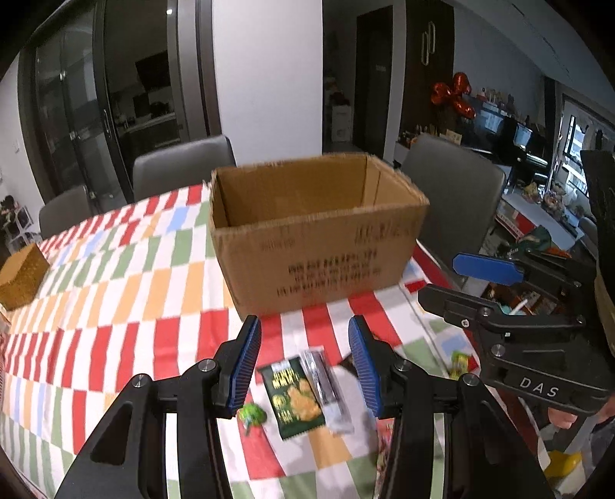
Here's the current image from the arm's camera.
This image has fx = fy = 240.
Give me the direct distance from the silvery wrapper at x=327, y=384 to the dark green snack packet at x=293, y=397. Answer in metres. That's roughly 0.038 metres.
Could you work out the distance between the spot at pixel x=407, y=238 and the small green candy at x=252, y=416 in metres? I get 0.260 metres.
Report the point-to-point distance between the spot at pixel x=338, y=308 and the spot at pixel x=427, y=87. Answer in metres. That's roughly 2.641 metres.
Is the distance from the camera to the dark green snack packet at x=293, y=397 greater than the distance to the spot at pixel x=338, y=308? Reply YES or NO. NO
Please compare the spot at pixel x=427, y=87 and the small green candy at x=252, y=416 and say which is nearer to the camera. Should be the small green candy at x=252, y=416.
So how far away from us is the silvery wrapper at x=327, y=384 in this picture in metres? Estimated at 0.221 metres.
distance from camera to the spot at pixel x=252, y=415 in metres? Roughly 0.197 metres from the viewpoint.
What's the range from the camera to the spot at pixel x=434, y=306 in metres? Somewhere near 0.126 metres.
